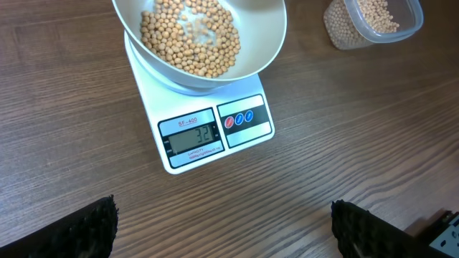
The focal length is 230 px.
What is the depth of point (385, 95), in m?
0.432
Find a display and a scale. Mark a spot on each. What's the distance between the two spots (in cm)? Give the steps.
Display: pixel (191, 138), depth: about 27.1 cm
Scale: pixel (211, 122), depth: about 28.0 cm
Offset across the image: about 2.9 cm
Depth offset = 28.0 - 27.1 = 0.9 cm
Distance = sqrt(offset across the image^2 + depth offset^2) = sqrt(2.9^2 + 0.9^2) = 3.0 cm
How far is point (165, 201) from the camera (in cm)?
26.4
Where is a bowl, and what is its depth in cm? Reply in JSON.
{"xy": [259, 14], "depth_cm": 26.9}
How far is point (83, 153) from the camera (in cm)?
24.4
